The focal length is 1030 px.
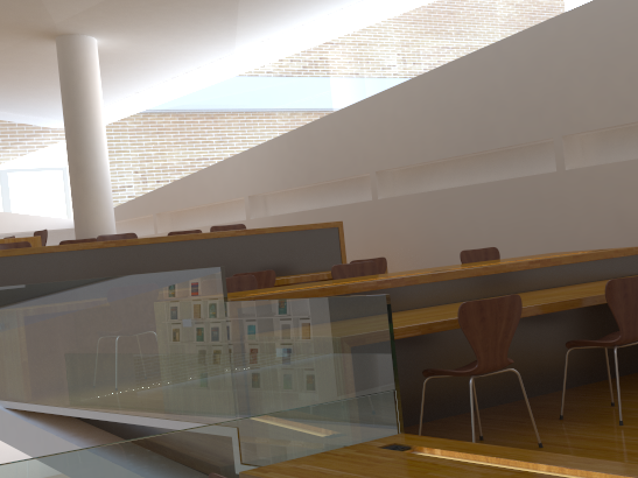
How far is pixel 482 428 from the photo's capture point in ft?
17.2

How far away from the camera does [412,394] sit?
5507 mm

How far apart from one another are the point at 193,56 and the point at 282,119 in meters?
1.40

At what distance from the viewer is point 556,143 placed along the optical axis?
802cm

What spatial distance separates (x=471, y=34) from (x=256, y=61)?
128 inches

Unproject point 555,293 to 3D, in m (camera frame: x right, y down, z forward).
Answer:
(1.30, 0.30, 5.78)

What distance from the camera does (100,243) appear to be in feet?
24.9

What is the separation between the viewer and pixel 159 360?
17.6 feet

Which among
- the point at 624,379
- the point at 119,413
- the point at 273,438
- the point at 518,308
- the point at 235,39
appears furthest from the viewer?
the point at 235,39

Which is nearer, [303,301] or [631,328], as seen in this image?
[303,301]

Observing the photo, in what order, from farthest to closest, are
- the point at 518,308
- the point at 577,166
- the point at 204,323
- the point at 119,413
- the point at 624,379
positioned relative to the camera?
the point at 577,166, the point at 624,379, the point at 119,413, the point at 204,323, the point at 518,308

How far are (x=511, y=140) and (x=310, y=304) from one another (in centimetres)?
438

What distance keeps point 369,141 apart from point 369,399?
5.97 meters

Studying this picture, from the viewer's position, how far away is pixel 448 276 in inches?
227

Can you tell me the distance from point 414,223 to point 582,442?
4.79m

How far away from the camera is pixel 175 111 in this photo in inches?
507

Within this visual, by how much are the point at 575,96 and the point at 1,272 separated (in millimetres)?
4387

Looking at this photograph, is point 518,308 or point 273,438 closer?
point 273,438

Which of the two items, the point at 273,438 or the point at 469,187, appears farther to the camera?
the point at 469,187

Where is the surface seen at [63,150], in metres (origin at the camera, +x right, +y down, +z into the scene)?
(-3.79, -1.31, 15.17)

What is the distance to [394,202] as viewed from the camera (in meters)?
9.54

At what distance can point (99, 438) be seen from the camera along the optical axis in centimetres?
617

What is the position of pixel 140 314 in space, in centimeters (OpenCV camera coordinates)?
(-95, 40, 547)
